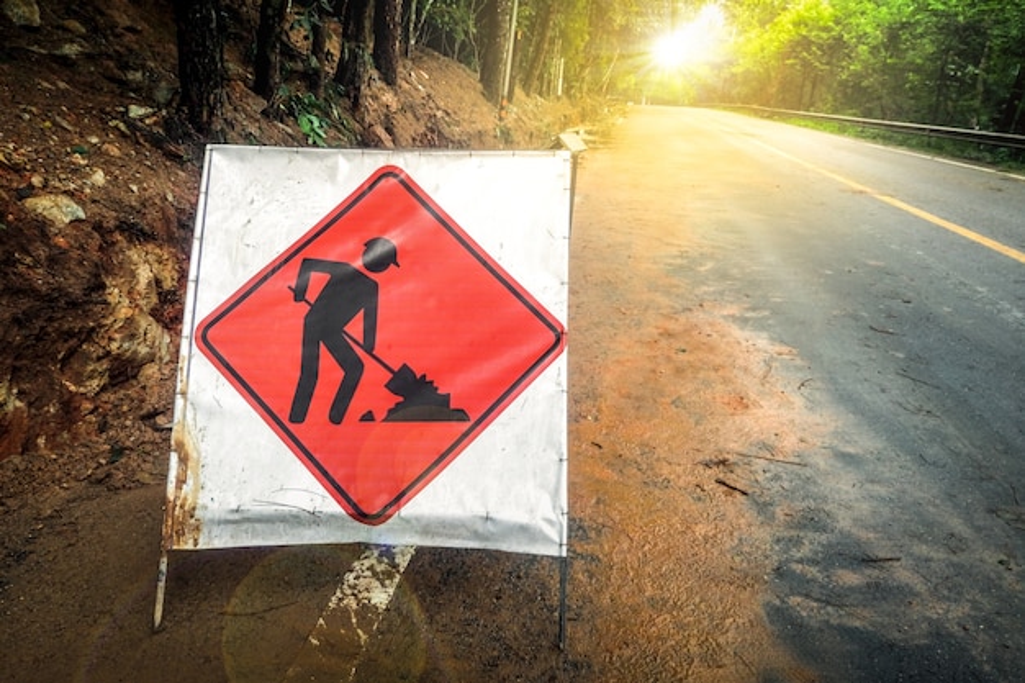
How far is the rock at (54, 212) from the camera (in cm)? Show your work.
Opposite edges: (23, 202), (85, 217)
True size ~ 31.4 cm
Apparent size = sqrt((85 - 23)**2 + (217 - 202)**2) = 64 px
Focal length ~ 580 px
Distance = focal length * true size / apparent size = 580 * 31.4 / 64 = 284.6 cm
